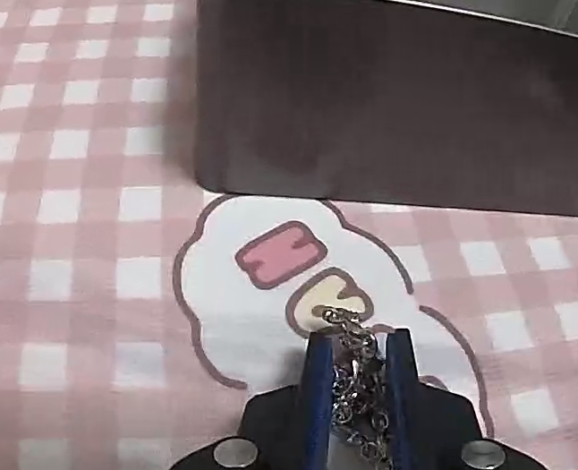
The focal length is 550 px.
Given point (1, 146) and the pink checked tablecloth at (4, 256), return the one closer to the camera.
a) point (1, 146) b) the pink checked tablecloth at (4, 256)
b) the pink checked tablecloth at (4, 256)
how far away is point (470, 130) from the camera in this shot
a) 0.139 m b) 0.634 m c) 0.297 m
a) 0.139 m
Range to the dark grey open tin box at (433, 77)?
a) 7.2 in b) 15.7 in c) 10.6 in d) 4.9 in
d) 4.9 in
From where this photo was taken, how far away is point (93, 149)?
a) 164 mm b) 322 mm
a) 164 mm
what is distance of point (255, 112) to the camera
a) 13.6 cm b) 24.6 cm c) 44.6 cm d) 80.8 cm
a) 13.6 cm
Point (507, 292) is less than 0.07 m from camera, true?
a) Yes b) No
b) No
